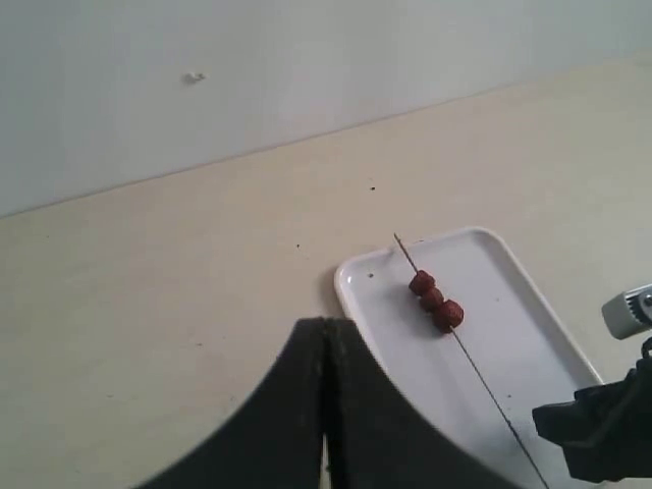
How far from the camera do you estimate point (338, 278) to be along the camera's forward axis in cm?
51.5

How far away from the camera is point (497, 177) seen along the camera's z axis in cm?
62.8

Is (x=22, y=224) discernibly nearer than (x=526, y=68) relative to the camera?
Yes

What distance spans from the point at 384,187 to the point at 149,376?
0.333 meters

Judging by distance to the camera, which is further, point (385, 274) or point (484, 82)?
point (484, 82)

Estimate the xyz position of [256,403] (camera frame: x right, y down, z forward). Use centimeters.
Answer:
(-1.1, 2.9, 8.0)

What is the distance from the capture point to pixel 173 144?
583 millimetres

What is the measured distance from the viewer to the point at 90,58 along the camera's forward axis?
0.467 metres

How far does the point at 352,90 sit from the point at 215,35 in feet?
0.644

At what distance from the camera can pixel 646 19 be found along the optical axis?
0.764 metres

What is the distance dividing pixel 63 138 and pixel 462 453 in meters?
0.548

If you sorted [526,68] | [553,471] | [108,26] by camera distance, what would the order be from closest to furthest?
[553,471] → [108,26] → [526,68]

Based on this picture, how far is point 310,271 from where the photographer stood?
1.737 ft

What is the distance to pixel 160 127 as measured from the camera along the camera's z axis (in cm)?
55.8

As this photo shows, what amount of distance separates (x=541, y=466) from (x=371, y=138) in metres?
0.419

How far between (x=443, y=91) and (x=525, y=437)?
0.456 metres

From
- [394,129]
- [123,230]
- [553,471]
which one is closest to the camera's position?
[553,471]

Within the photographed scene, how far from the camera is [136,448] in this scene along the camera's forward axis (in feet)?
1.358

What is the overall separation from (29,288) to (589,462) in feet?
1.656

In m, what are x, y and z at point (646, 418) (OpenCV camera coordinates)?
(0.186, 0.114, 0.292)

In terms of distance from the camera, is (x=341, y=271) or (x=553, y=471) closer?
(x=553, y=471)

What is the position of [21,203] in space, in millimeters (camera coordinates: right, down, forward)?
(-335, -20, 561)

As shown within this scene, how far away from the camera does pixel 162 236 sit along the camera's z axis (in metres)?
0.552
